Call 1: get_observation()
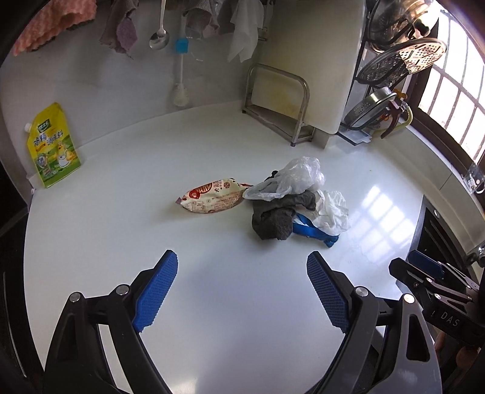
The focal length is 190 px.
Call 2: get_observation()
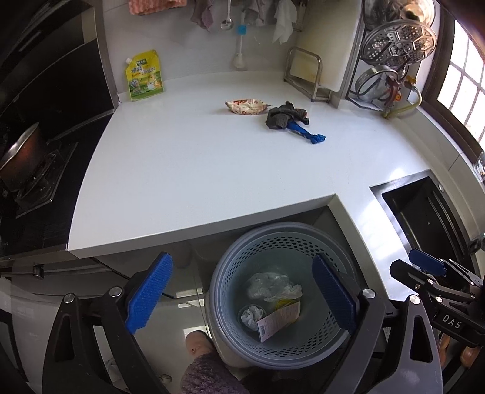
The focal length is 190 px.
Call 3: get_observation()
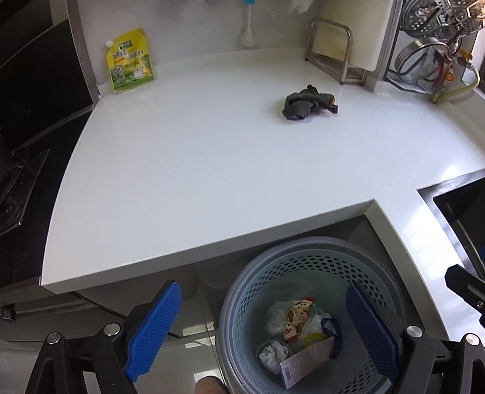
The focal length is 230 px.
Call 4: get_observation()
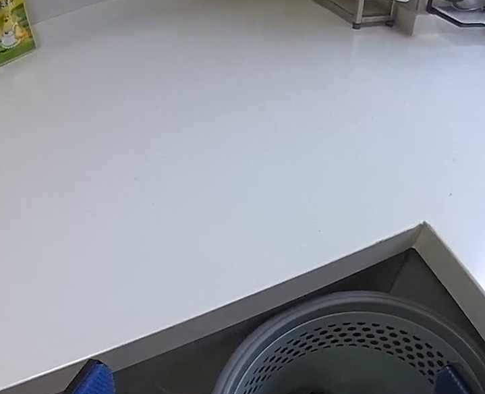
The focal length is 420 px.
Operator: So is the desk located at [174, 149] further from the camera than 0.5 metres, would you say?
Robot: No
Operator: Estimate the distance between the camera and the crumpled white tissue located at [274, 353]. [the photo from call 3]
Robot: Roughly 0.346 metres
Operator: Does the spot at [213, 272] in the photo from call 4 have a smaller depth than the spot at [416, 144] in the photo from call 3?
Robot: Yes
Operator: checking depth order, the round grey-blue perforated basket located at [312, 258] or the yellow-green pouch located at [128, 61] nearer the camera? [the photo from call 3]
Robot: The round grey-blue perforated basket
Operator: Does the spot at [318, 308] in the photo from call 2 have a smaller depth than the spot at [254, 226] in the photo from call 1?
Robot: No
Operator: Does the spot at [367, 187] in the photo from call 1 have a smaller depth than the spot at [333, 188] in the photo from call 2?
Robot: No
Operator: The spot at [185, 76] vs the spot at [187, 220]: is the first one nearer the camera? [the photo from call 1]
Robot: No
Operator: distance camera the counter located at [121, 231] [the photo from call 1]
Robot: Roughly 0.233 metres
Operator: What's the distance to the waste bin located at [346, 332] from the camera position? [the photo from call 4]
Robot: Roughly 0.385 metres
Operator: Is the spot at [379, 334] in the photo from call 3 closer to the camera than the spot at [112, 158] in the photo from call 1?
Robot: Yes
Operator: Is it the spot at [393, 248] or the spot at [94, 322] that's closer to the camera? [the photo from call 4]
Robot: The spot at [94, 322]
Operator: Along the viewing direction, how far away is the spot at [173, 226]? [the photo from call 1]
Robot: Roughly 0.251 metres
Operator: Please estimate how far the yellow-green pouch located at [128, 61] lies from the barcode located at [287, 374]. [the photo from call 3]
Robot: Roughly 0.823 metres
